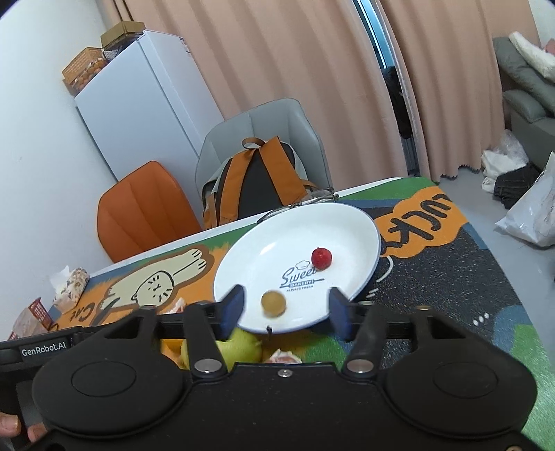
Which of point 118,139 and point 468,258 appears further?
point 118,139

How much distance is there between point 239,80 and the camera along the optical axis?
4.134 feet

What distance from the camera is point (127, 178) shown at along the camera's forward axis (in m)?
1.05

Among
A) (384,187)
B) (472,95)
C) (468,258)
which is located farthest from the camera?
(472,95)

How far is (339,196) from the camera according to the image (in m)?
0.43

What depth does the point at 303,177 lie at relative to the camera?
69.4cm

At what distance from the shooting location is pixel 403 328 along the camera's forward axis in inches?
3.17

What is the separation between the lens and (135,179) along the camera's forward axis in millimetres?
1033

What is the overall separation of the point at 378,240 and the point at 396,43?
53.20 inches

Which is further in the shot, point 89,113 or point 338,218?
point 89,113

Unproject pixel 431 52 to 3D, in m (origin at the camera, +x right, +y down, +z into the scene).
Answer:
(0.819, -0.991, 1.023)

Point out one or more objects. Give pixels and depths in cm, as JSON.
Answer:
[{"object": "round brown fruit", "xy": [273, 303], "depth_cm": 26.7}, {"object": "red fruit", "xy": [321, 257], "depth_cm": 29.6}]

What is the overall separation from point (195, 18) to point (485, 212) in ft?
6.48

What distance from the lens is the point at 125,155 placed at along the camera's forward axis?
103.8 centimetres

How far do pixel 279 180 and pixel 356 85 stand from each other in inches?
37.40

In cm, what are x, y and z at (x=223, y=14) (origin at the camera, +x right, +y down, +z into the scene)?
(-33.9, -117.8, 102.6)

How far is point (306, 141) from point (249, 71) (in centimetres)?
85.7

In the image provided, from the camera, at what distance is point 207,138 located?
2.814 ft
